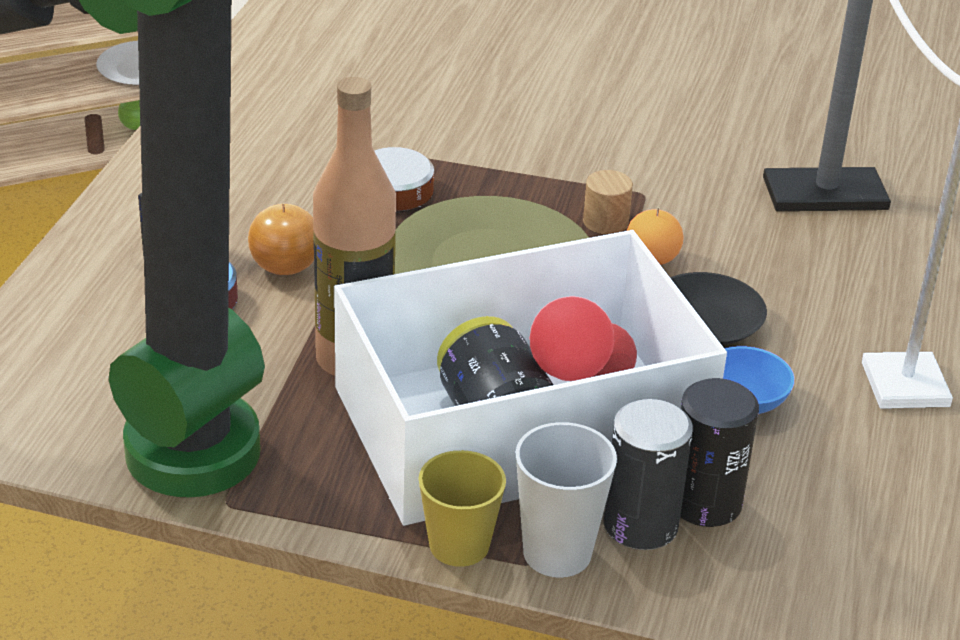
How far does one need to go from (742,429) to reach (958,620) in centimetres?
24.1

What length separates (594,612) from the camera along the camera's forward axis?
4.997 ft

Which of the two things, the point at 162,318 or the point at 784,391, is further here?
the point at 784,391

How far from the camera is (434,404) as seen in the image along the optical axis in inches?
67.83

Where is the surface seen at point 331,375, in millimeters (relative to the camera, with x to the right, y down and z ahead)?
(-143, 53, 1756)

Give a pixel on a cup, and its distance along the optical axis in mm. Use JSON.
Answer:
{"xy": [560, 510], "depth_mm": 1492}

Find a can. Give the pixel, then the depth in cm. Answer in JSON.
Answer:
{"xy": [648, 474], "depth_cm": 152.6}

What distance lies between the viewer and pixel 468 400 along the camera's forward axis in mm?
1635

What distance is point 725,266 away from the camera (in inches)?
75.96

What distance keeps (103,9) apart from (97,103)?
7.194 ft

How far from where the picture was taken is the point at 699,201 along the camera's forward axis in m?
2.027

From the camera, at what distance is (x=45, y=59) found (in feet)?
12.151

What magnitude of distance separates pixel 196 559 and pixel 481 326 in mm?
1260

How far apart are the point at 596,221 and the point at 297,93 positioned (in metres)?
0.440

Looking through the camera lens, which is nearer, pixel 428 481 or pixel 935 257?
pixel 428 481

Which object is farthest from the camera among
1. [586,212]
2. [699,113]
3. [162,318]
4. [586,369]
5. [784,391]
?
[699,113]

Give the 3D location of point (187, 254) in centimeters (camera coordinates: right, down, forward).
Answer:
(-23.6, -5.3, 147.2)

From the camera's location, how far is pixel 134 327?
1806 millimetres

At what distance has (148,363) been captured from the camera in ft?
5.042
